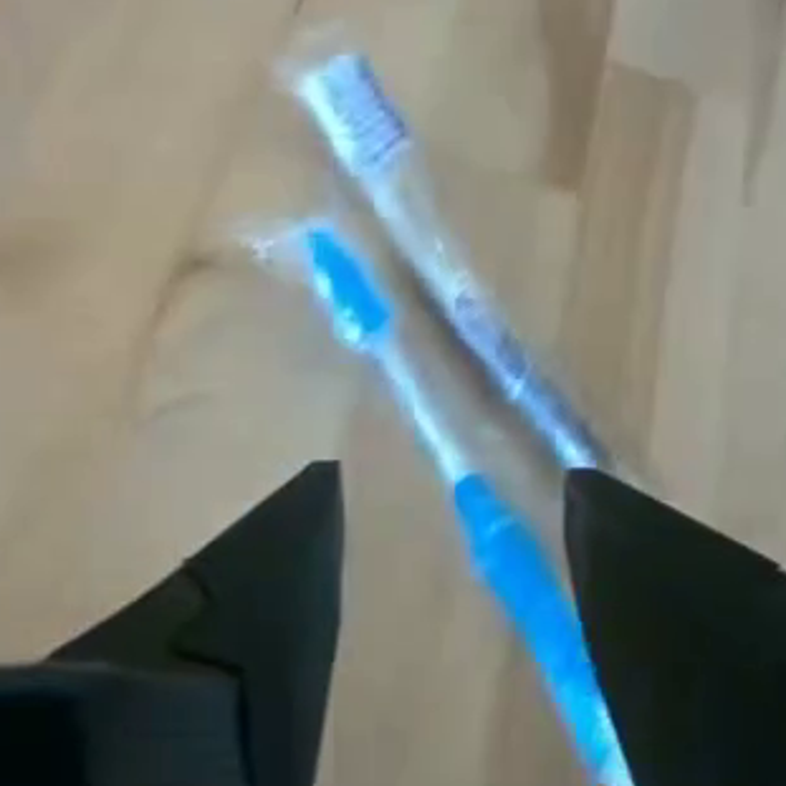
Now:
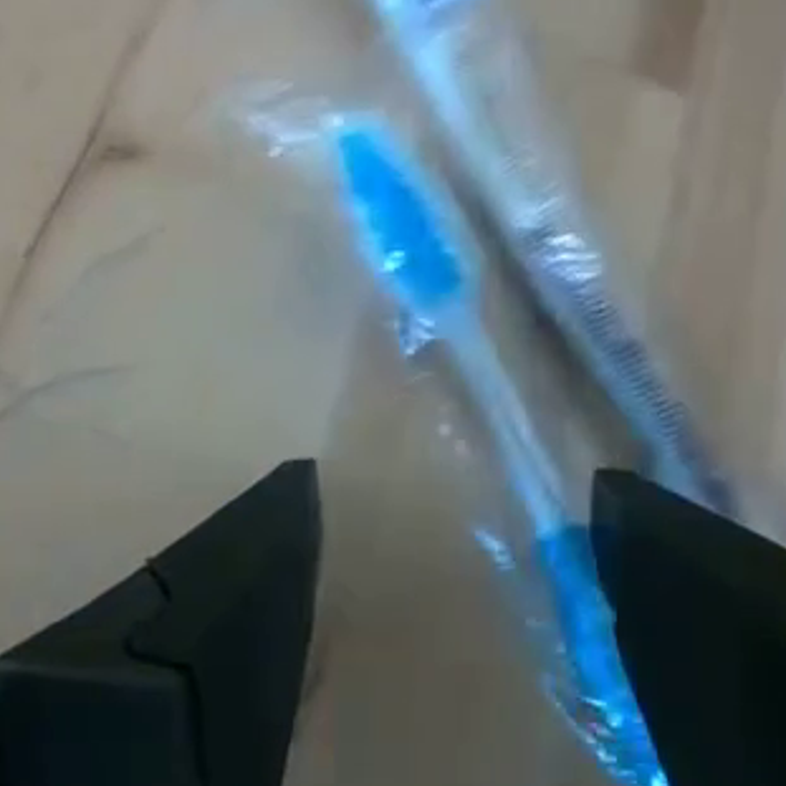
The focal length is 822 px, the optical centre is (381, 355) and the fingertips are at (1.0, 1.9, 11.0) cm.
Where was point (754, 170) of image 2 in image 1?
[632, 241]
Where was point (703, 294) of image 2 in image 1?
[596, 337]
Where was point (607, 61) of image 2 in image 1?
[519, 175]
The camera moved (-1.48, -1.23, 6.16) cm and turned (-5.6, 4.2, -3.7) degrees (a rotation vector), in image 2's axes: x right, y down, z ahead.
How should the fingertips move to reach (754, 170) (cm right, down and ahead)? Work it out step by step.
Same point in image 1: (632, 241)
Lens distortion: small
Corrected for the turn = (632, 241) rotated by (5.6, -4.2, 3.7) degrees = (581, 175)
Shift in x = 581 - 754 = -173 px
Pixels from centre = 581 - 381 = 200 px
Depth = (focal length * move right - pixels from centre * move ahead) / shift = (822 * (-1.48) - 200 * 6.16) / (-173) = (-1216.56 - 1232) / (-173) = -2448.56 / (-173) = 14.2 cm
Right of the camera = (x - centre x) * depth / focal length = (754 - 381) * 14.2 / 822 = 6.4 cm
Down from the camera = (y - centre y) * depth / focal length = (170 - 355) * 14.2 / 822 = -3.2 cm
Offset = (right, down, depth) - fingertips = (6.4, -3.2, 14.2) - (1.0, 1.9, 11.0) = (5.4, -5.1, 3.2) cm
Is that point where the fingertips would close? no
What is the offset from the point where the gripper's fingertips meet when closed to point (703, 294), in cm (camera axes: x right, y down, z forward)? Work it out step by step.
Same point in image 1: (596, 337)
Lens distortion: small
Corrected for the turn = (596, 337) rotated by (5.6, -4.2, 3.7) degrees = (537, 269)
Shift in x = 537 - 703 = -166 px
Pixels from centre = 537 - 381 = 156 px
Depth = (focal length * move right - pixels from centre * move ahead) / shift = (822 * (-1.48) - 156 * 6.16) / (-166) = (-1216.56 - 960.96) / (-166) = -2177.52 / (-166) = 13.1 cm
Right of the camera = (x - centre x) * depth / focal length = (703 - 381) * 13.1 / 822 = 5.1 cm
Down from the camera = (y - centre y) * depth / focal length = (294 - 355) * 13.1 / 822 = -1.0 cm
Offset = (right, down, depth) - fingertips = (5.1, -1.0, 13.1) - (1.0, 1.9, 11.0) = (4.1, -2.9, 2.1) cm
Is that point where the fingertips would close? no
